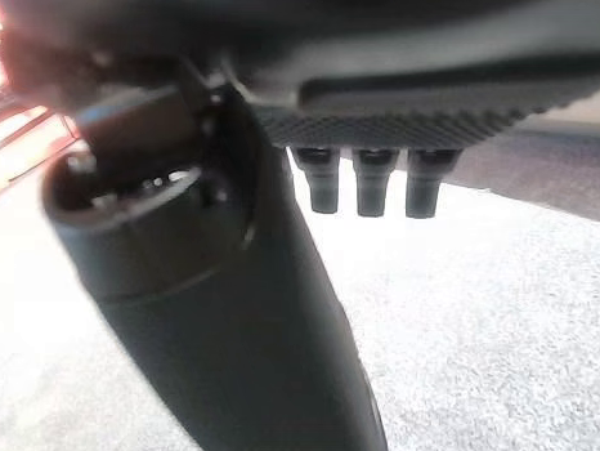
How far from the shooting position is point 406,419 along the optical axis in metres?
0.466

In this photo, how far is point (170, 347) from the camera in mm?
66

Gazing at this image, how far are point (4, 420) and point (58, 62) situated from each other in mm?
1158

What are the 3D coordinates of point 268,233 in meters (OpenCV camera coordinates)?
(-0.005, 0.001, 0.064)

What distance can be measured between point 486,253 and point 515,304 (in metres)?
0.108

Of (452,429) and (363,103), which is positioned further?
(452,429)

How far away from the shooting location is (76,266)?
0.063m

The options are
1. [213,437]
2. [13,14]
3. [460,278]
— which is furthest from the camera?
[460,278]

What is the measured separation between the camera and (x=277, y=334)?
68 mm

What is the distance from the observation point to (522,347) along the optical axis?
454 millimetres

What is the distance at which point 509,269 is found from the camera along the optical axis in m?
0.542

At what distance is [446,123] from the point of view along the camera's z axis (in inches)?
2.78

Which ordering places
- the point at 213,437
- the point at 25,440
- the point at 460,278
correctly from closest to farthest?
the point at 213,437 < the point at 460,278 < the point at 25,440

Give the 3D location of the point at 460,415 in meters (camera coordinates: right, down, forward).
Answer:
(0.190, 0.226, 0.437)

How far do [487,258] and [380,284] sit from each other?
0.582 ft

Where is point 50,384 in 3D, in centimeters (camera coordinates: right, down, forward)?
(-55.3, 35.7, 92.5)

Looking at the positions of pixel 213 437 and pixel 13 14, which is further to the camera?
pixel 213 437

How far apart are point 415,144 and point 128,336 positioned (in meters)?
0.067

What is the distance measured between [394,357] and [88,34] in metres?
0.551

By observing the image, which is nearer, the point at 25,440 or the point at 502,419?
the point at 502,419

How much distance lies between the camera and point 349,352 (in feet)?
0.268

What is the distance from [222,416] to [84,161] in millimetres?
50

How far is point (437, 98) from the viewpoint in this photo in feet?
0.194
